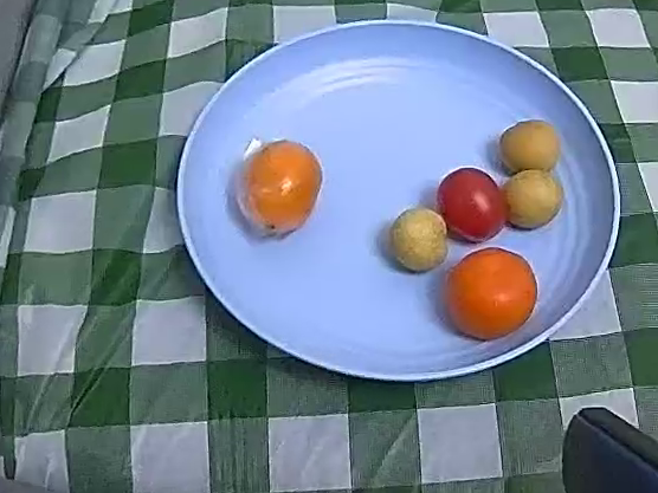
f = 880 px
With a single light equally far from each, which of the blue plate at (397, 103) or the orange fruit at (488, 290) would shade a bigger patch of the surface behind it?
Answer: the blue plate
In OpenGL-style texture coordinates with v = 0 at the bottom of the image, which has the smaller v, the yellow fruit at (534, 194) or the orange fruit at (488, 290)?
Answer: the orange fruit
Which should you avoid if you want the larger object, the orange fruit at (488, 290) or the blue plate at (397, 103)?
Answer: the orange fruit
